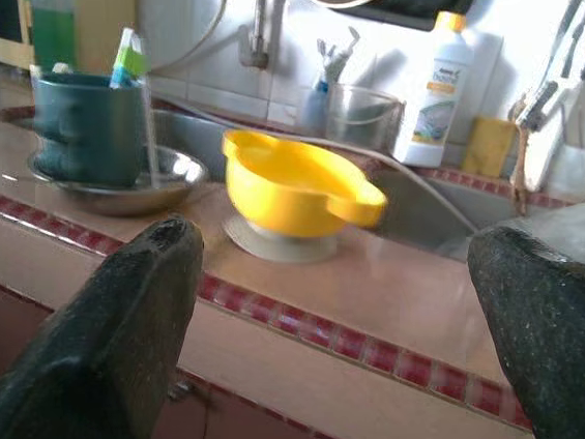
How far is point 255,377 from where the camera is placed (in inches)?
10.66

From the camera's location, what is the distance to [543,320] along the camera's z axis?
0.233 feet

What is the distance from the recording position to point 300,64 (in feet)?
2.52

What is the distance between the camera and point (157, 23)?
0.85 m

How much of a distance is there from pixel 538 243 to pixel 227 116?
0.76 m

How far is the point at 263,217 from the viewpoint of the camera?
29.7 cm

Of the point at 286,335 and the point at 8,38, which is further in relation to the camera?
the point at 8,38

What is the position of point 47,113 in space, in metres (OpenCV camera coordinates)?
(-0.183, -0.079, 0.313)

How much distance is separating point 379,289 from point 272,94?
59.4 cm

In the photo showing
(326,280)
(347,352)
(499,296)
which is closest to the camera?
(499,296)

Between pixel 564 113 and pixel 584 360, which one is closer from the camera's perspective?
pixel 584 360

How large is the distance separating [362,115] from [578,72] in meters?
0.28

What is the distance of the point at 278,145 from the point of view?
0.37 metres

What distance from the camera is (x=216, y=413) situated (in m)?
0.40

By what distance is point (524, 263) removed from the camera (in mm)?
78

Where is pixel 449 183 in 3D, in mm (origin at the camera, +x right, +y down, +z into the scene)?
(247, -57, 648)

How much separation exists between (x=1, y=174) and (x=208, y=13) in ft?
1.84

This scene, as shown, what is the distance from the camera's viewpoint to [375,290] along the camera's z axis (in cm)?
30.0

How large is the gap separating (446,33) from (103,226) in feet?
1.75

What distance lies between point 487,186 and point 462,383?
485mm

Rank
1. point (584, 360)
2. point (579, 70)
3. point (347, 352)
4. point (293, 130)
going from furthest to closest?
point (293, 130)
point (579, 70)
point (347, 352)
point (584, 360)

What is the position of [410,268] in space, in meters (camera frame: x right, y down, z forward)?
(0.096, 0.040, 0.339)

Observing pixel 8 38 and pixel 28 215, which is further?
pixel 8 38
